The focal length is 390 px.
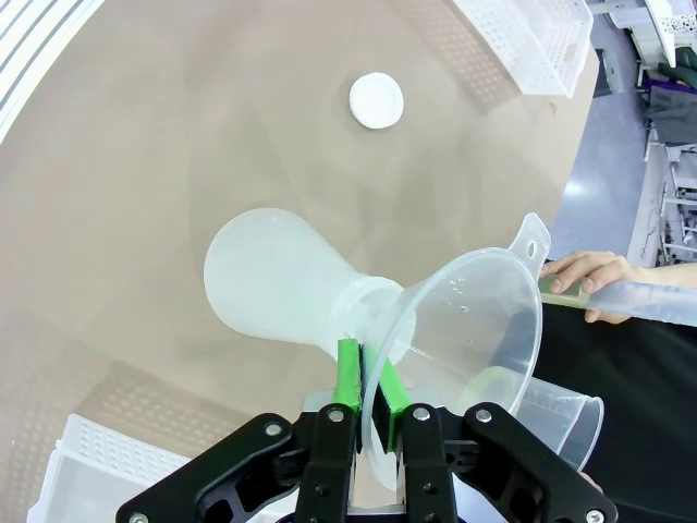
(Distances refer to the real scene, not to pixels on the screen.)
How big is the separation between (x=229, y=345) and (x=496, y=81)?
43.4 cm

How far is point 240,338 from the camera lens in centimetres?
32.0

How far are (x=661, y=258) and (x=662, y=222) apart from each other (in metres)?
0.415

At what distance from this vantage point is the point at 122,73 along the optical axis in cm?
23.7

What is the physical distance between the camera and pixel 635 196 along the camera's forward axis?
277.1cm

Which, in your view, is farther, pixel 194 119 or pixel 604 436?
pixel 604 436

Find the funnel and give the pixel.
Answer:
(468, 315)

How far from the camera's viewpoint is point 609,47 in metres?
2.211

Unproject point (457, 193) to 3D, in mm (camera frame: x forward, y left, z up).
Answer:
(427, -119, 83)

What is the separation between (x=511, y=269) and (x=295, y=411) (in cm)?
27.1

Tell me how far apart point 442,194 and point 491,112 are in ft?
0.448

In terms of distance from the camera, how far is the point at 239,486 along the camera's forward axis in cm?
8.4

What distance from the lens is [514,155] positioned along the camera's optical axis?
0.473 meters

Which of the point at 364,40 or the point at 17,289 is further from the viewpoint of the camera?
the point at 364,40

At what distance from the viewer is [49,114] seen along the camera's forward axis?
21.2 cm

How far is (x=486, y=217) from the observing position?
1.501ft

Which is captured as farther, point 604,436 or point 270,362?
point 604,436

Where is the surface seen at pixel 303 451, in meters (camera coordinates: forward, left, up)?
(0.095, 0.013, -0.048)
